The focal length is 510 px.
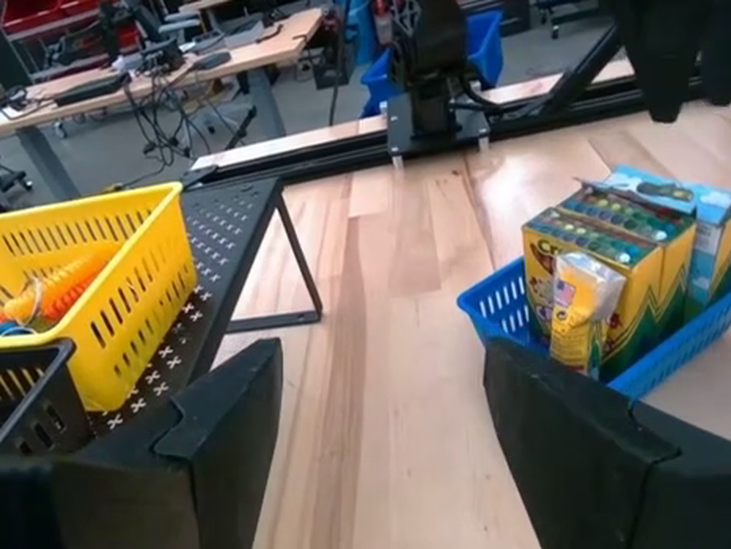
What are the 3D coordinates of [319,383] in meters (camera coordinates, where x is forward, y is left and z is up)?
(0.397, 0.036, -0.085)

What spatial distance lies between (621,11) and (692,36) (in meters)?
0.03

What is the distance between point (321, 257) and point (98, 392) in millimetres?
351

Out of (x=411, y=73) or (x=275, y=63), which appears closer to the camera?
(x=411, y=73)

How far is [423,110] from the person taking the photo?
2.090 feet

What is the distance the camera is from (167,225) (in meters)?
0.25

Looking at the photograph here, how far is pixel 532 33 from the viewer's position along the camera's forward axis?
11.774 ft

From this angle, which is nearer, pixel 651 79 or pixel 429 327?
pixel 651 79

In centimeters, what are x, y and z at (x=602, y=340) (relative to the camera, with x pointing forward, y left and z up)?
(30.5, -13.9, -3.9)

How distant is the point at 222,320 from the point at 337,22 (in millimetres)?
2233

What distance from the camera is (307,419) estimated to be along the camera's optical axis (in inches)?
14.62

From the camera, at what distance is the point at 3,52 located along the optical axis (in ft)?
12.26

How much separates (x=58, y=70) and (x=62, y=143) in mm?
1568

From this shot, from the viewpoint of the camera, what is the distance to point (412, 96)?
2.064ft

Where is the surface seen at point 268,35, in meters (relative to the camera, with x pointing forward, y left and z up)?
(2.002, 0.389, 0.951)

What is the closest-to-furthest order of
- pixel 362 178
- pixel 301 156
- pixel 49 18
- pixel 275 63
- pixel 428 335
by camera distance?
pixel 428 335 < pixel 362 178 < pixel 301 156 < pixel 275 63 < pixel 49 18

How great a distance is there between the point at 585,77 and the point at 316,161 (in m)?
0.35

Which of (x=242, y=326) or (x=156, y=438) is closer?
(x=156, y=438)

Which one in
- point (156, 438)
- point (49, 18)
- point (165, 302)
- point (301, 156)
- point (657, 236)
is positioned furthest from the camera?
point (49, 18)

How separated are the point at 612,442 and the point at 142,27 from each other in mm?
3064

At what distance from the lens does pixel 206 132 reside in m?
3.31

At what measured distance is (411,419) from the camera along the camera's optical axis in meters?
0.35

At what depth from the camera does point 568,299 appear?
0.983ft
